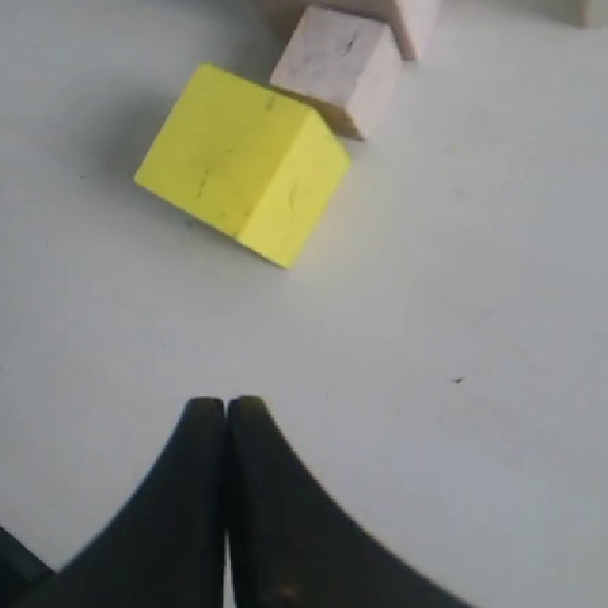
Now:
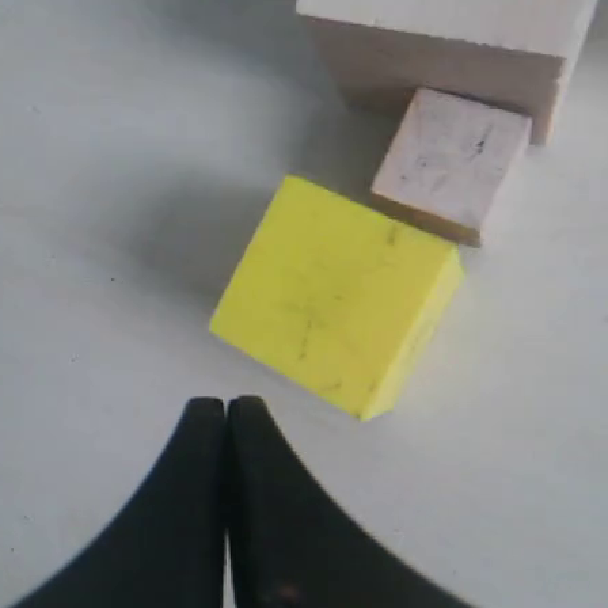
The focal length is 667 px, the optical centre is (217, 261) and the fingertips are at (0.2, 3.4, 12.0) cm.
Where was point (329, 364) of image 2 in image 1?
[218, 199]
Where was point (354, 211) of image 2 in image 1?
[245, 86]
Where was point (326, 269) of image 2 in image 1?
[222, 130]
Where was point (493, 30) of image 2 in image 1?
out of view
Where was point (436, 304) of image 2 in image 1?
[311, 169]
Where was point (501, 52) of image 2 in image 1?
out of view
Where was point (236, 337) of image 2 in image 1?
[153, 184]
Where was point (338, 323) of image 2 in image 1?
[227, 169]
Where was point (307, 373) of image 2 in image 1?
[202, 207]
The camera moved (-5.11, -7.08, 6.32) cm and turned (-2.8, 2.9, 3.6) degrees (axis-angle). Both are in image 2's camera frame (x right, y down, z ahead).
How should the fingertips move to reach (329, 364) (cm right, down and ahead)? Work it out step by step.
Same point in image 1: (218, 199)
Lens distortion: small
Without the rotation = (218, 199) rotated by (2.8, -2.9, -3.6) degrees = (179, 167)
Disparity in y = 167 − 364 = -197 px
Pixels from centre = 167 − 261 = -94 px
Depth = (focal length × move down − pixels from centre × move ahead) / disparity = (667 × (-7.08) − (-94) × 6.32) / (-197) = (-4722.36 − (-594.08)) / (-197) = -4128.28 / (-197) = 21.0 cm
Right of the camera = (x − centre x) × depth / focal length = (329 − 217) × 21.0 / 667 = 3.5 cm
Down from the camera = (y − centre y) × depth / focal length = (364 − 261) × 21.0 / 667 = 3.2 cm
From the fingertips = (right, down, depth) − fingertips = (3.5, 3.2, 21.0) − (0.2, 3.4, 12.0) = (3.3, -0.2, 9.0) cm
Would closing now pinch that exact spot? no
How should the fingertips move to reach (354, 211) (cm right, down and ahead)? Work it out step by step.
Same point in image 1: (245, 86)
Lens distortion: small
Without the rotation = (245, 86) rotated by (2.8, -2.9, -3.6) degrees = (199, 50)
Disparity in y = 50 − 211 = -161 px
Pixels from centre = 50 − 261 = -211 px
Depth = (focal length × move down − pixels from centre × move ahead) / disparity = (667 × (-7.08) − (-211) × 6.32) / (-161) = (-4722.36 − (-1333.52)) / (-161) = -3388.84 / (-161) = 21.0 cm
Right of the camera = (x − centre x) × depth / focal length = (354 − 217) × 21.0 / 667 = 4.3 cm
Down from the camera = (y − centre y) × depth / focal length = (211 − 261) × 21.0 / 667 = -1.6 cm
From the fingertips = (right, down, depth) − fingertips = (4.3, -1.6, 21.0) − (0.2, 3.4, 12.0) = (4.1, -5.0, 9.0) cm
Would closing now pinch that exact spot? no
